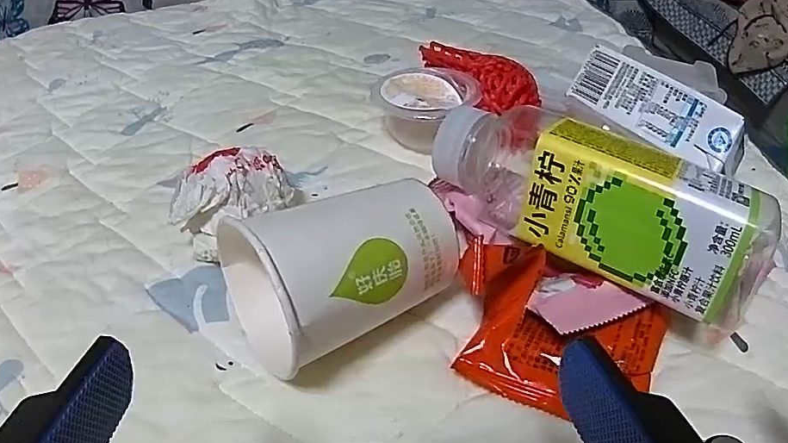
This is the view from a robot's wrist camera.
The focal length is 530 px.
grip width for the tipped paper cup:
5.5 centimeters
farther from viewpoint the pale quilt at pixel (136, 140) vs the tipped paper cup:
The pale quilt
